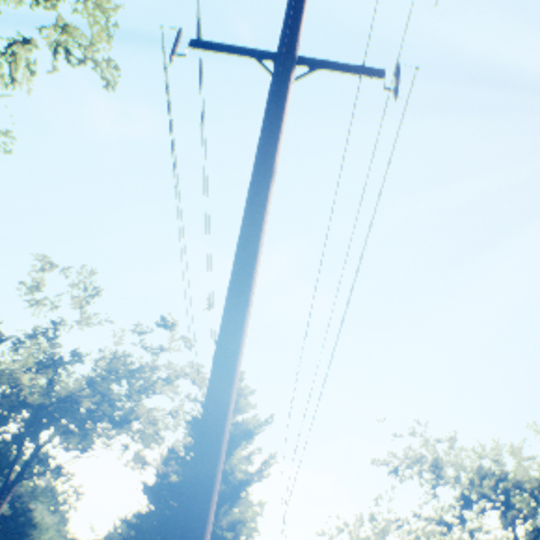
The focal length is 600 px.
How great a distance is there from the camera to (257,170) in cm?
537

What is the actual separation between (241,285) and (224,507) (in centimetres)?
2594

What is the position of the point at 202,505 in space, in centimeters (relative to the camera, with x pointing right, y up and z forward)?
(-44, -155, 372)

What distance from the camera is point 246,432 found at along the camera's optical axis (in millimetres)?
29049

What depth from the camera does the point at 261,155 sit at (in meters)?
5.47

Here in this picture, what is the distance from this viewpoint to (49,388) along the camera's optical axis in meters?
31.1

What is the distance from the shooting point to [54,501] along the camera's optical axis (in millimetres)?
71219

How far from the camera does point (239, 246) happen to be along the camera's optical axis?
16.2 ft

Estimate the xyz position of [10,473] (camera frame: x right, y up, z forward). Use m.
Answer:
(-14.50, -11.63, 32.90)

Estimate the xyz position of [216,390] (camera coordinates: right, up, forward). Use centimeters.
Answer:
(-37, -88, 418)

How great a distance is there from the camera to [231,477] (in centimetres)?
2641

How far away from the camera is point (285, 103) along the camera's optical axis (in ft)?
19.4

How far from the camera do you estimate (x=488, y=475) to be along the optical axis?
148 ft
